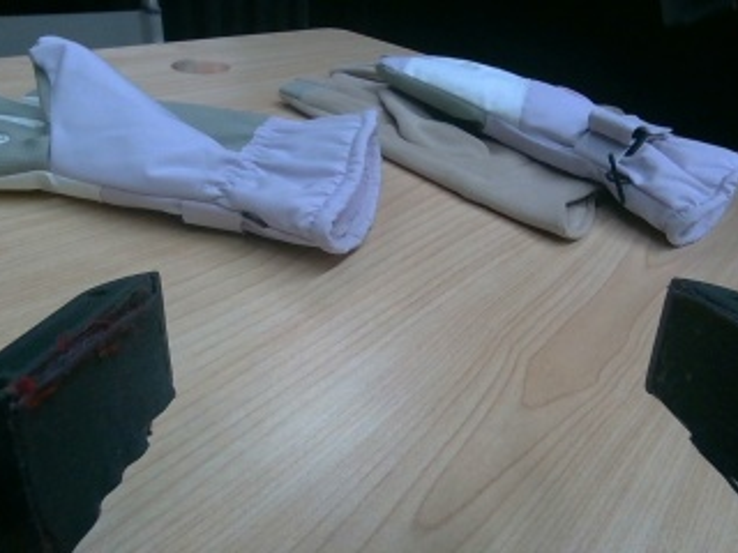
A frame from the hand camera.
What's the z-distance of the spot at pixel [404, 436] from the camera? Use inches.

The camera is 6.0 inches from the spot at pixel [404, 436].

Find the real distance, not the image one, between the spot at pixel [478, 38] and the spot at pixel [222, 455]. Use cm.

Looks like 54.4 centimetres.

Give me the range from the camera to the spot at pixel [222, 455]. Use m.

About 0.141 metres.

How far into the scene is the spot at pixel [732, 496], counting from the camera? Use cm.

Somewhere near 14.8 centimetres.

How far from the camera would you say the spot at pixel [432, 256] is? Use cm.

23.4 centimetres, roughly.

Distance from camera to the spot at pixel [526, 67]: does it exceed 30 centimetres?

yes

